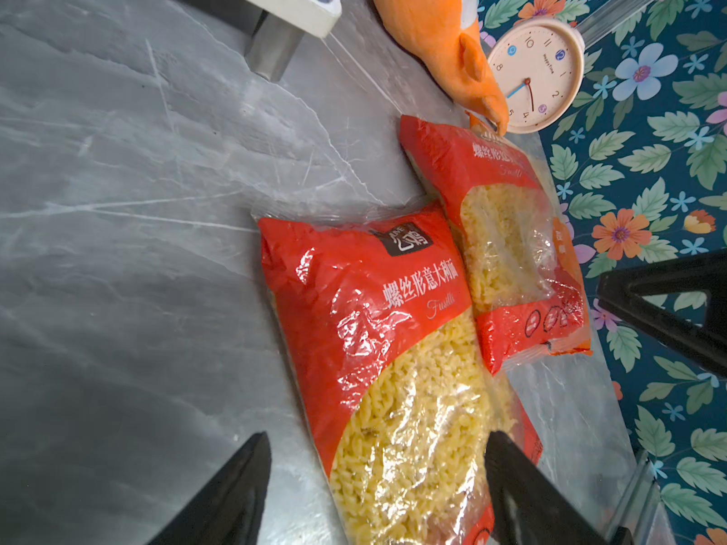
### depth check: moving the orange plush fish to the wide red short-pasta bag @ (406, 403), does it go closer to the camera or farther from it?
Closer

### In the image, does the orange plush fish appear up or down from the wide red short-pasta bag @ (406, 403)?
Up

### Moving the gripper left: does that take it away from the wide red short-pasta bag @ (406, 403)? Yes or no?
Yes

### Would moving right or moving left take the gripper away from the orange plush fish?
Left

